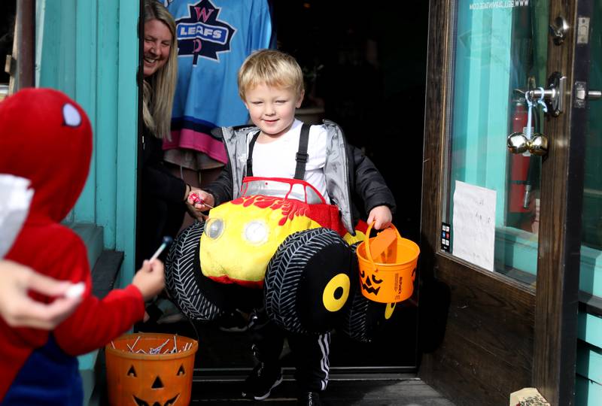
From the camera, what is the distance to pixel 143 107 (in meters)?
3.55

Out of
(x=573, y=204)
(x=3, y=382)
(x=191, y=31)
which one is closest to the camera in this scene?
(x=3, y=382)

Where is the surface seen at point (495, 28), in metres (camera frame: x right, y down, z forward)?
(0.79, -0.71, 3.16)

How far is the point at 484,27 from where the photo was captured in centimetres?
324

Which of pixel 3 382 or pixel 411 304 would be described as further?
pixel 411 304

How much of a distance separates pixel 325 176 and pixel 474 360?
38.0 inches

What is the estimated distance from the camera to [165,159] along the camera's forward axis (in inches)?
171

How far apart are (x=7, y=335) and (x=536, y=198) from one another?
2.04 m

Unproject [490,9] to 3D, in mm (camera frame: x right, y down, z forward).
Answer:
(778, -796, 3193)

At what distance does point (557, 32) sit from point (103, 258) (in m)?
1.90

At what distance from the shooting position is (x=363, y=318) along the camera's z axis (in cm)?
284

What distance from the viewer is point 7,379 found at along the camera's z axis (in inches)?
58.5

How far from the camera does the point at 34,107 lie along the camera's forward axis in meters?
1.44

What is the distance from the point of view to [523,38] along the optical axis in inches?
117

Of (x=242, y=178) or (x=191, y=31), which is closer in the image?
(x=242, y=178)

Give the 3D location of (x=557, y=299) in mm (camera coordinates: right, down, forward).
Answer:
(828, 312, 2512)

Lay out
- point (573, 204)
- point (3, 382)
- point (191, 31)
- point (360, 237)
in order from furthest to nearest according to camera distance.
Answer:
point (191, 31) > point (360, 237) > point (573, 204) > point (3, 382)

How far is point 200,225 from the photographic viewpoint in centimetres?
299

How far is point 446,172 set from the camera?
340cm

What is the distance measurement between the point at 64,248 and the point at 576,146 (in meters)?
1.63

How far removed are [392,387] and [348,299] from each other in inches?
38.6

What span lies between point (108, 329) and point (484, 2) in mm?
2301

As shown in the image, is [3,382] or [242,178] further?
[242,178]
